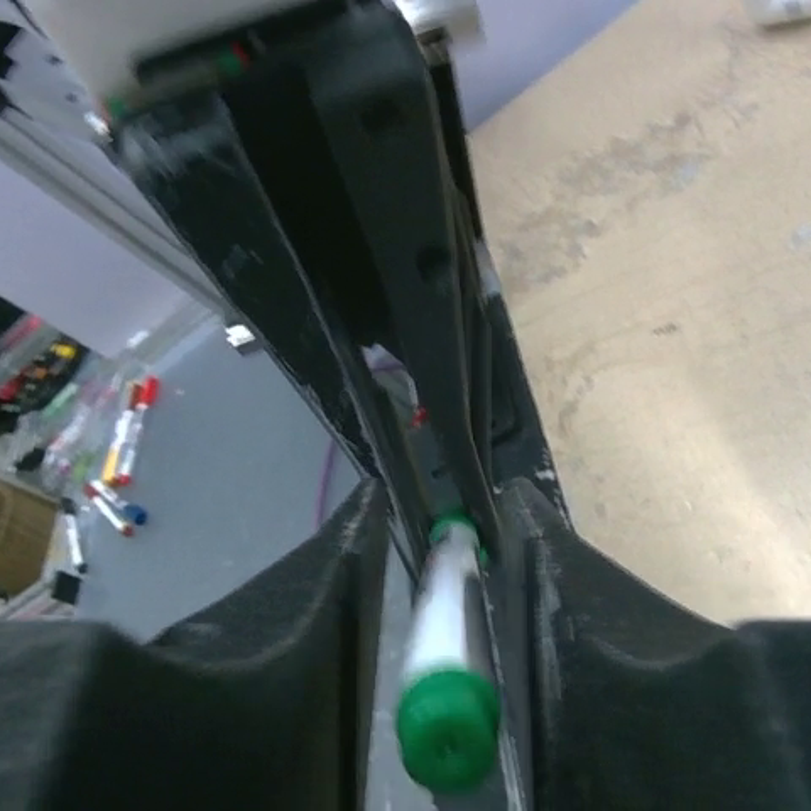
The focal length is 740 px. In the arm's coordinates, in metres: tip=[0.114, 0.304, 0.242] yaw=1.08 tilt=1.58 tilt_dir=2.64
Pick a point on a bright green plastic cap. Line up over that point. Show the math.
Bright green plastic cap: at (446, 717)
Spot straight below the gripper: (446, 547)
Offset right in the image ~ 0.033 m
Offset up in the image ~ -0.056 m
Image right, in the arm's axes = (cos(yaw), sin(yaw)) = (cos(1.08), sin(1.08)) = (0.471, 0.882)
Image up, in the arm's axes = (-sin(yaw), cos(yaw)) = (-0.882, 0.471)
Move = offset right * image right + offset up * image up = 0.033 * (0.471, 0.882) + (-0.056) * (-0.882, 0.471) = (0.065, 0.003) m
New position = tip + move = (0.114, 0.304) + (0.065, 0.003) = (0.179, 0.307) m
Length of the move = sqrt(0.065**2 + 0.003**2) = 0.065 m
Lined up to begin with (within 0.02 m)? 0.065 >= 0.02, so no
